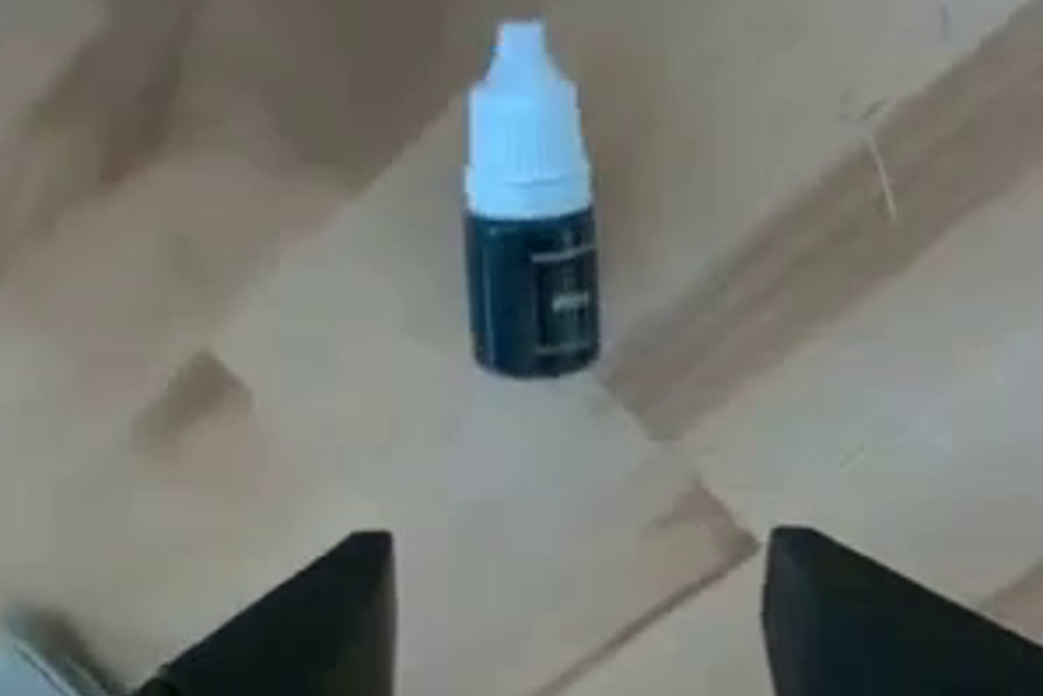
What is the length of the tiny white-capped bottle at column 530, row 225 at its widest or tallest, whichever is longer (centimeters)? Digits only.
4.8
Give me a length estimate for the white cap at column 523, row 152. Measure in centimeters. Digits only.
2.6
What's the actual width across the white cap at column 523, row 152 (centimeters)? Digits only.
1.5
Camera distance of the tiny white-capped bottle at column 530, row 225 (centimeters)? Digits only.
15.4
will need to grip the tiny white-capped bottle at column 530, row 225, how wide is it
Measure in centimeters. Digits only.
1.7
Estimate depth: the white cap at column 523, row 152. Measure in centimeters. Digits only.
15.2
